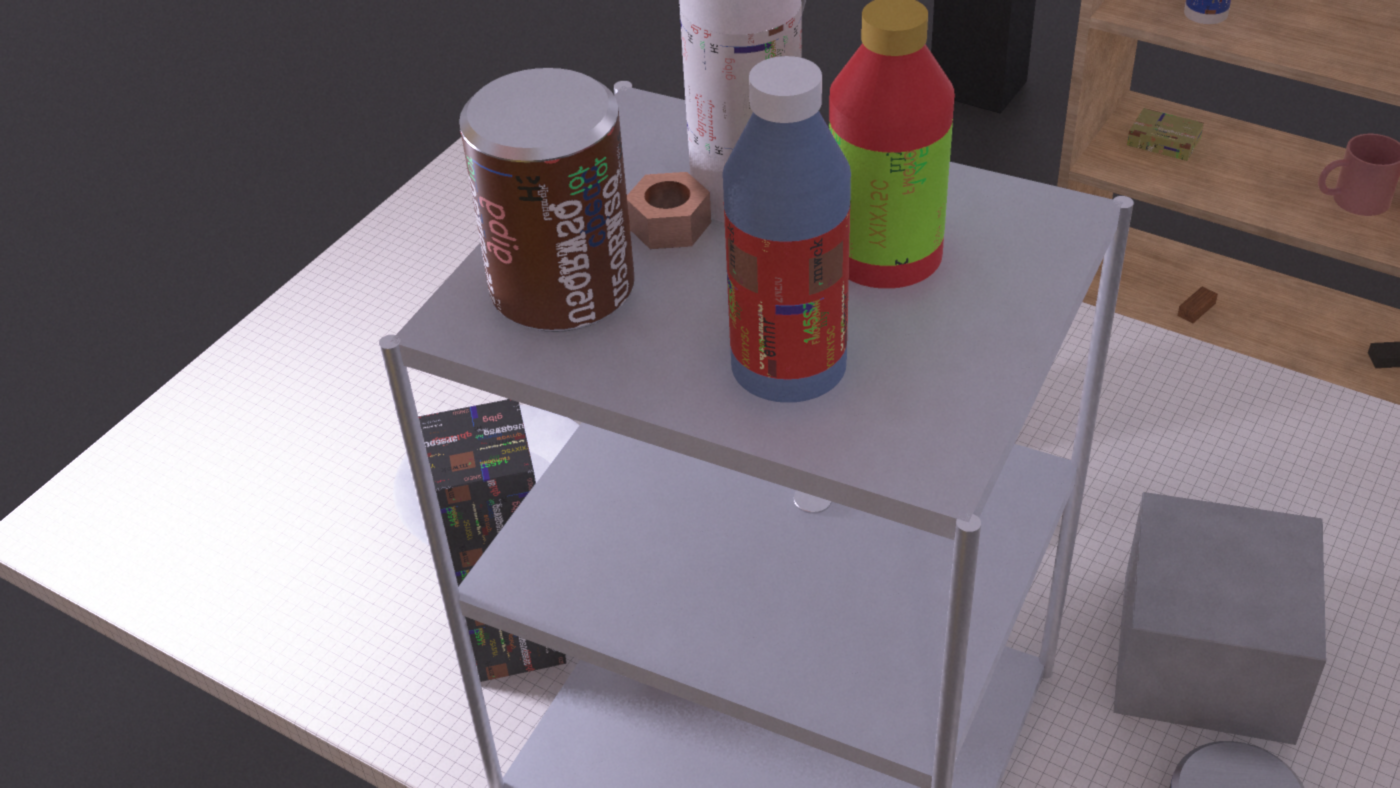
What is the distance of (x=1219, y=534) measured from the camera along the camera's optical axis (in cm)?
109.8

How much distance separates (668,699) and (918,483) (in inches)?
17.93

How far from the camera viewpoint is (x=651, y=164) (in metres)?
0.898

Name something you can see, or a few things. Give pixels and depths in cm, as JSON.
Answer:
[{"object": "bottle", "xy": [894, 146], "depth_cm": 75.1}]

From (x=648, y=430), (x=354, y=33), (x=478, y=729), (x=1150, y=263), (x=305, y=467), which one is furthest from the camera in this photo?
(x=354, y=33)

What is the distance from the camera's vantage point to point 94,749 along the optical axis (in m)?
2.086

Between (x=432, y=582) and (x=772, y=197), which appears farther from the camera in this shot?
(x=432, y=582)

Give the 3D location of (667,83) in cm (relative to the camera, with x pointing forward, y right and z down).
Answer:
(316.2, -6.4, -61.0)

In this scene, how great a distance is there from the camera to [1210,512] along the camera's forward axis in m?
1.113

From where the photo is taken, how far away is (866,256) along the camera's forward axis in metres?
0.799

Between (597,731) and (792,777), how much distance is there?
0.138m

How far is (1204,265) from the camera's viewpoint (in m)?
2.661

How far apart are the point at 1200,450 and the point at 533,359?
2.286 feet

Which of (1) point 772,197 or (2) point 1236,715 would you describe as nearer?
(1) point 772,197

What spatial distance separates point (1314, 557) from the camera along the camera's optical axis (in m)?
1.080

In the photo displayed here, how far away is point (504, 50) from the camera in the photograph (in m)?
3.279

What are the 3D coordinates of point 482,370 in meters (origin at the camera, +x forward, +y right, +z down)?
(0.780, -0.105, -0.011)

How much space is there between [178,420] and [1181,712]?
33.01 inches
